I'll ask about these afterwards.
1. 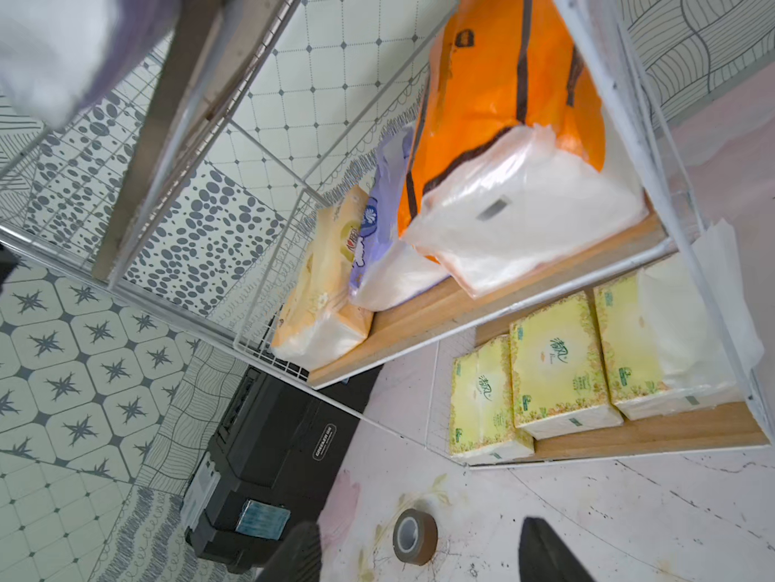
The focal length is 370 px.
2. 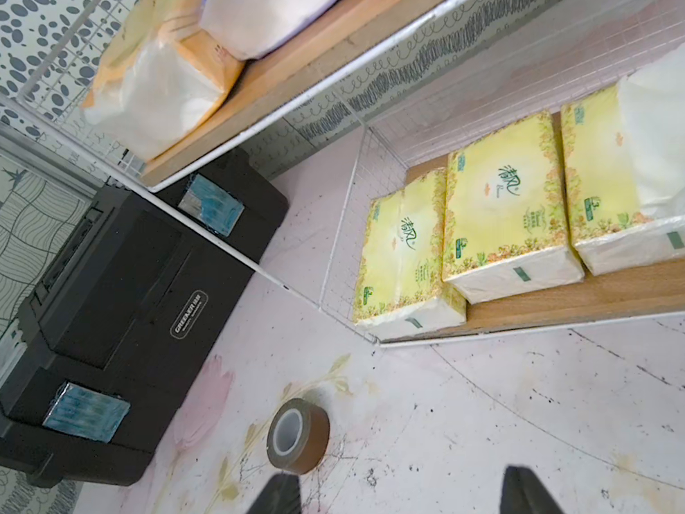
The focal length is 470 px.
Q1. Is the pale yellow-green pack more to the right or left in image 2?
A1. right

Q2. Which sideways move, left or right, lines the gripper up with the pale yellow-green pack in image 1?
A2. right

